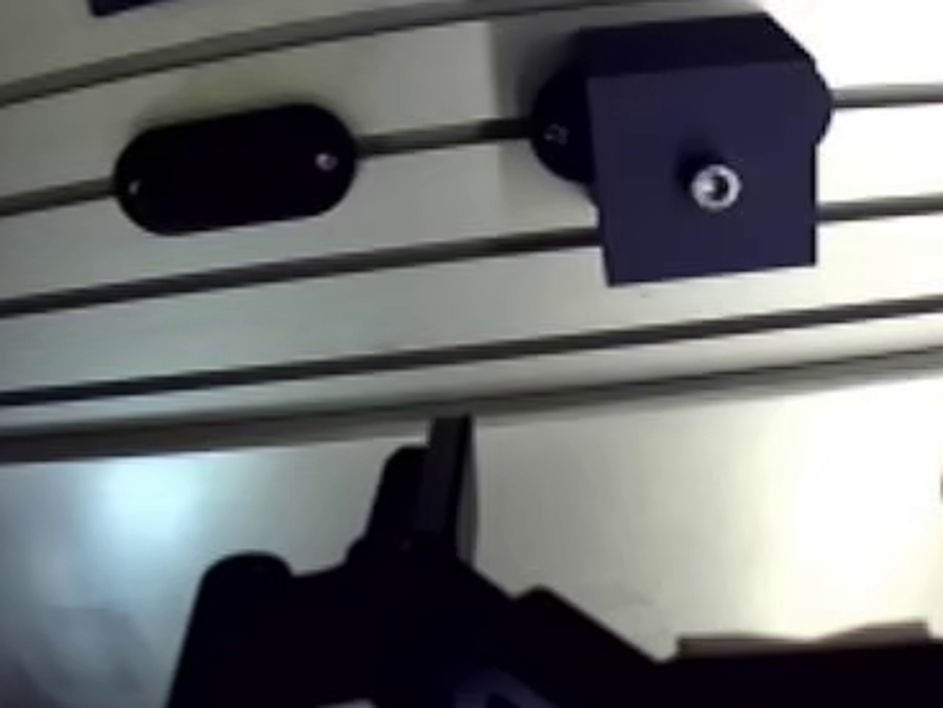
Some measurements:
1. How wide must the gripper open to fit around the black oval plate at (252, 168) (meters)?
Best guess: 0.043 m.
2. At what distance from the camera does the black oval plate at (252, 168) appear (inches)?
14.6 in.
